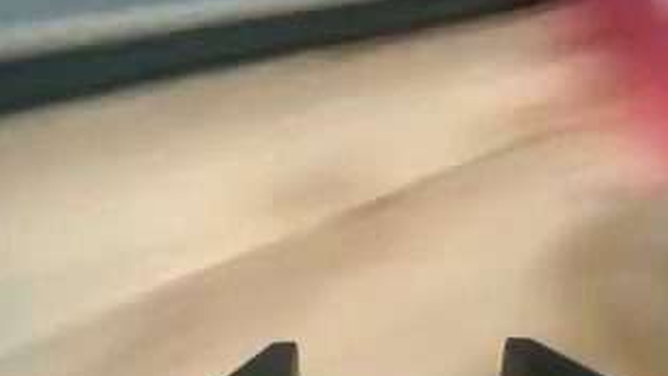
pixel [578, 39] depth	47.9cm.
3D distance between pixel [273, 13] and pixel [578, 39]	23.0cm.
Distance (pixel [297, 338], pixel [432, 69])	19.1cm.
